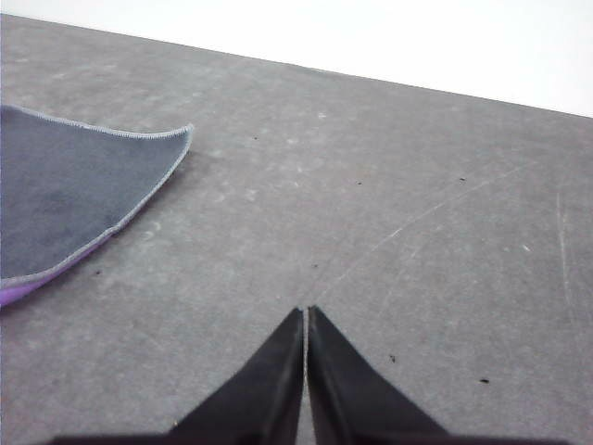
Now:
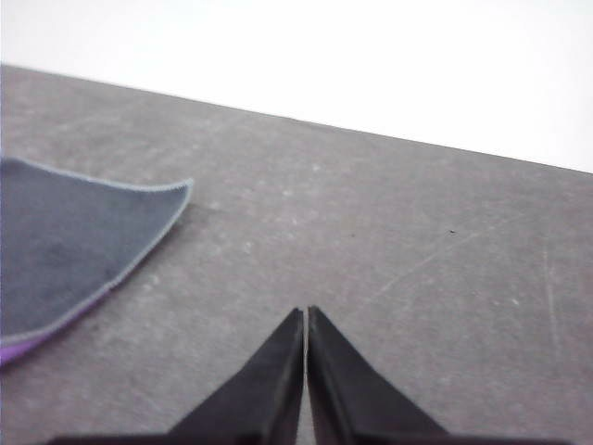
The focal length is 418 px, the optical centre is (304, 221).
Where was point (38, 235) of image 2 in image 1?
[36, 182]
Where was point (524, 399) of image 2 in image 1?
[533, 341]
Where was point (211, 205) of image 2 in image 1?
[213, 153]
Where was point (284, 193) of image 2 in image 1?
[289, 141]
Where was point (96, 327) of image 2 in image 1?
[98, 272]
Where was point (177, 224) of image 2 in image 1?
[178, 172]
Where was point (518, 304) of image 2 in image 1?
[529, 250]
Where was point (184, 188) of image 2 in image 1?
[185, 135]
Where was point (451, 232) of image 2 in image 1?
[462, 179]
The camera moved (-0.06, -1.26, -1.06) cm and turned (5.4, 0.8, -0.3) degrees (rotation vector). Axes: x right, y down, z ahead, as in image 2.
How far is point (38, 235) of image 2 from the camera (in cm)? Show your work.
Match in image 1: (36, 182)
Lens distortion: small
With the camera's turn undone = (36, 182) rotated by (-5.4, -0.8, 0.3) degrees = (29, 220)
Disparity in y = 220 − 235 = -15 px
Pixels from centre = 220 − 221 = -1 px
Depth = (focal length × move down − pixels from centre × move ahead) ÷ disparity = (418 × (-1.26) − (-1) × (-1.06)) ÷ (-15) = (-526.68 − 1.06) ÷ (-15) = -527.74 ÷ (-15) = 35.2 cm
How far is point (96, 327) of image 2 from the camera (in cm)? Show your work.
Match in image 1: (98, 272)
Lens distortion: small
With the camera's turn undone = (98, 272) rotated by (-5.4, -0.8, 0.3) degrees = (87, 312)
Disparity in y = 312 − 327 = -15 px
Pixels from centre = 312 − 221 = 91 px
Depth = (focal length × move down − pixels from centre × move ahead) ÷ disparity = (418 × (-1.26) − 91 × (-1.06)) ÷ (-15) = (-526.68 − (-96.46)) ÷ (-15) = -430.22 ÷ (-15) = 28.7 cm
